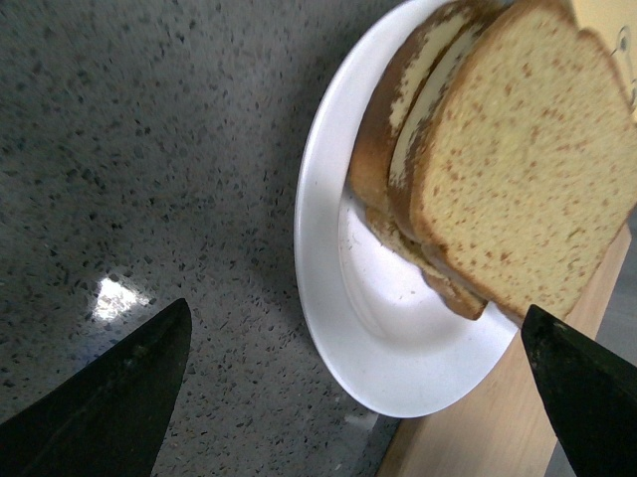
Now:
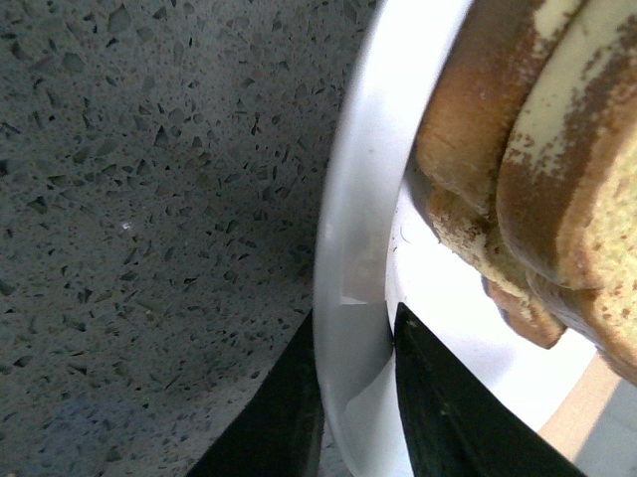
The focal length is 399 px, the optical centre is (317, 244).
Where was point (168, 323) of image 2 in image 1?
[219, 291]
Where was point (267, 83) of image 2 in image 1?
[267, 157]
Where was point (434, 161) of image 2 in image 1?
[359, 189]
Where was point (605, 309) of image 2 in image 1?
[456, 259]
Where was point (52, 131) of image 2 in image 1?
[168, 187]
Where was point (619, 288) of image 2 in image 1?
[461, 246]
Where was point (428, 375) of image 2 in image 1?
on the gripper
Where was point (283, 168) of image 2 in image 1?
[278, 201]
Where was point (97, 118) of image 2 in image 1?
[186, 179]
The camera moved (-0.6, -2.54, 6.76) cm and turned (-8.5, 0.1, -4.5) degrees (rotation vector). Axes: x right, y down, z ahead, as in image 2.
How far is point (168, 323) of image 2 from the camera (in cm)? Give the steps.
In image 1: (219, 291)
Lens distortion: small
Corrected for the turn = (219, 291) rotated by (8.5, -0.1, 4.5) degrees = (218, 224)
Parallax in y = 224 - 323 = -99 px
Pixels from centre = 224 - 244 = -20 px
Depth = (focal length * move down - pixels from centre * move ahead) / parallax = (399 * (-2.54) - (-20) * 6.76) / (-99) = (-1013.46 - (-135.2)) / (-99) = -878.26 / (-99) = 8.9 cm
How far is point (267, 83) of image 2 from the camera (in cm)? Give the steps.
In image 1: (267, 157)
Lens distortion: small
Corrected for the turn = (267, 157) rotated by (8.5, -0.1, 4.5) degrees = (274, 89)
Parallax in x = 274 - 267 = 7 px, too small to triangulate
Depth by eye ≈ 8.3 cm
